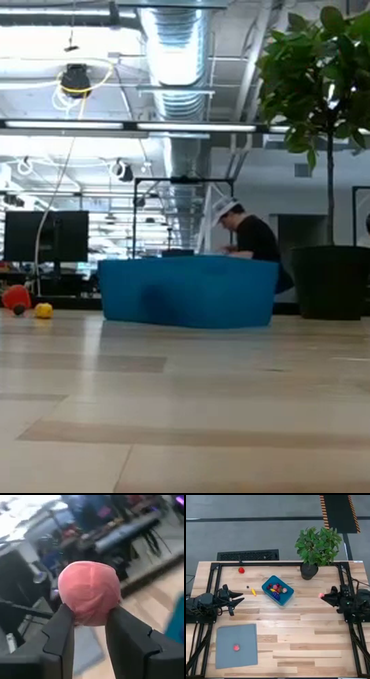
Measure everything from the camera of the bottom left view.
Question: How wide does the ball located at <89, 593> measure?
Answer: My estimate is 3.0 cm.

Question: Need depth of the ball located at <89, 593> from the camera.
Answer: The depth is 9.9 cm.

